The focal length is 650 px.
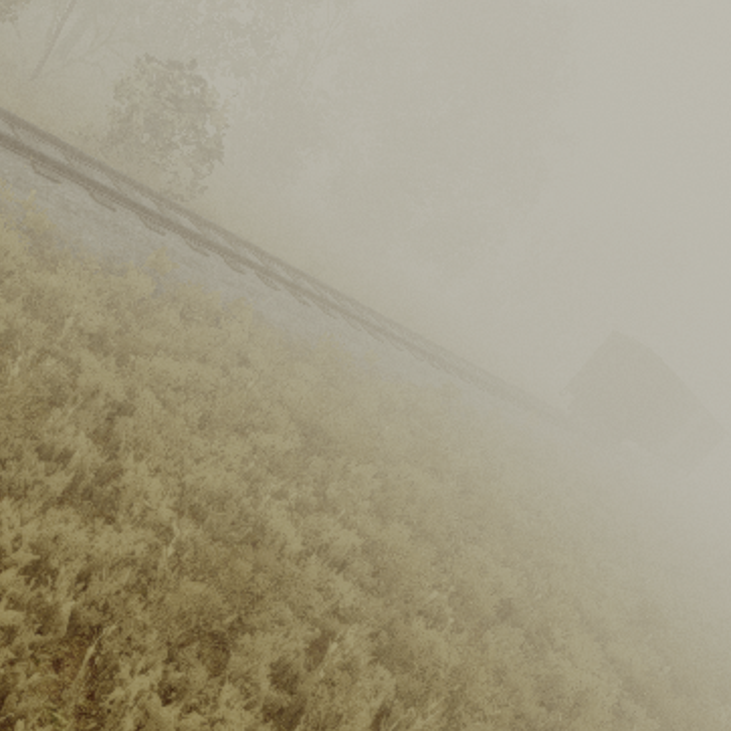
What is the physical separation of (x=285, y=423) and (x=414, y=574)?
2.51m

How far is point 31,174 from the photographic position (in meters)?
9.58

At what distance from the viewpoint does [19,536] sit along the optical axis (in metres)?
4.11

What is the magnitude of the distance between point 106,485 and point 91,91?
22.5m

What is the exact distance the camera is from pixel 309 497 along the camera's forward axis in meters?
7.78

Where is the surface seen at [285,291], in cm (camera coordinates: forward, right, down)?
(1433, -177, -165)

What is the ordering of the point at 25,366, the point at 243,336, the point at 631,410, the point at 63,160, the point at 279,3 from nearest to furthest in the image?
the point at 25,366 → the point at 243,336 → the point at 63,160 → the point at 279,3 → the point at 631,410

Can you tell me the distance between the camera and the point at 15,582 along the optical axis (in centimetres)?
405

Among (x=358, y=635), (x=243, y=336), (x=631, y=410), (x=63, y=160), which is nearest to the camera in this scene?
(x=358, y=635)

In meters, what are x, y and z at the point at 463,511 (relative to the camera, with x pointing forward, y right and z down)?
(10.84, 1.64, 2.44)

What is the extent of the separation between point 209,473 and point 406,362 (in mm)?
11463

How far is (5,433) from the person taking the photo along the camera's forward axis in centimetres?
505

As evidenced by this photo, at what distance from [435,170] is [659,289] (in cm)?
2790

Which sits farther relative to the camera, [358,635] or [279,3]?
[279,3]

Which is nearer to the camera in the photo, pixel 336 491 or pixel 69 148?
pixel 336 491

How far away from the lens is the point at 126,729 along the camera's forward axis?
3.53 metres

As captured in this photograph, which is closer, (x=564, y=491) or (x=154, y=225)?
(x=154, y=225)

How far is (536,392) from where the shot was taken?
33057 mm

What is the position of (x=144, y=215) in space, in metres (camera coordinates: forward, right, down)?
(11.56, -3.97, -2.71)

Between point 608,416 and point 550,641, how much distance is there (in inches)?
925

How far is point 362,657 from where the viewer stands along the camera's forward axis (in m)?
5.68

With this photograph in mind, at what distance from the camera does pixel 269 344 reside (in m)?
11.9
